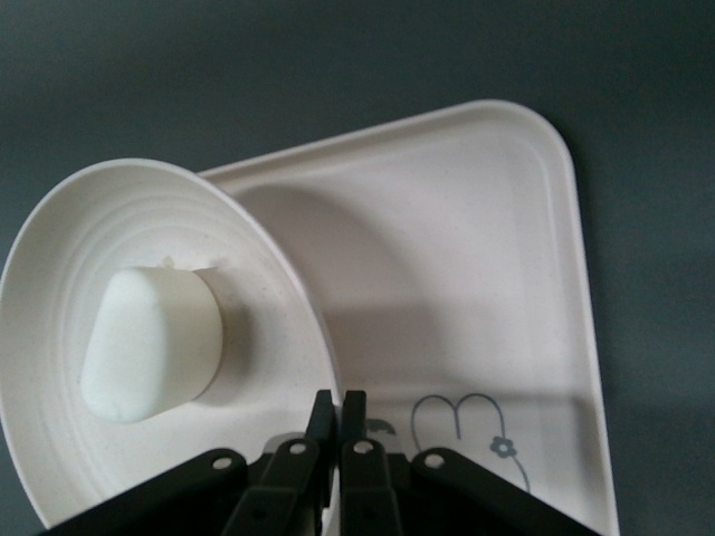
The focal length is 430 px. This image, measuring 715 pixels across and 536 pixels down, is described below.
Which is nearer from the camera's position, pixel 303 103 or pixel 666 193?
pixel 666 193

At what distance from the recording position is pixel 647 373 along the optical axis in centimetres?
16.5

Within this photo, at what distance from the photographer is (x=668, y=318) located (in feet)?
0.53

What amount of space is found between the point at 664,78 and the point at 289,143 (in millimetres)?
159

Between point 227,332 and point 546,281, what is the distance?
0.446ft

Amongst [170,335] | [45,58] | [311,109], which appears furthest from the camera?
[45,58]

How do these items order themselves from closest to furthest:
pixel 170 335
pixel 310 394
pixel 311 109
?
pixel 170 335 → pixel 310 394 → pixel 311 109

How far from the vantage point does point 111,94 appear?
0.26 meters

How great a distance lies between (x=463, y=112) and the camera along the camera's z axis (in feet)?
0.58

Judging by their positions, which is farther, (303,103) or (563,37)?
(303,103)

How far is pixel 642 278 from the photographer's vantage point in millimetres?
164

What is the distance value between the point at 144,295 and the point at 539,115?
16.2 cm

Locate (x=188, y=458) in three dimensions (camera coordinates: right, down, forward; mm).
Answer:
(-81, 89, 201)

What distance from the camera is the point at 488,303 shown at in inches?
7.17

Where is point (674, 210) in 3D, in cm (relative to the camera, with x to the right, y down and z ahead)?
(11.7, -2.2, 15.9)

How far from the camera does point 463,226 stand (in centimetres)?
18.4

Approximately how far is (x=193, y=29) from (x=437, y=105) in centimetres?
14.6

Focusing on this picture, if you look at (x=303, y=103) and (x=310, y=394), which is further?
(x=303, y=103)

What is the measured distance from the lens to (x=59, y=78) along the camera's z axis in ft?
0.90

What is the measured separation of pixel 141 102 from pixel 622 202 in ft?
0.84

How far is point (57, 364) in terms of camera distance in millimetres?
217

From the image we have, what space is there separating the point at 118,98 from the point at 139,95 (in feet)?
0.05

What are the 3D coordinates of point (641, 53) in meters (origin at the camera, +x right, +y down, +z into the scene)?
(0.105, -0.081, 0.160)
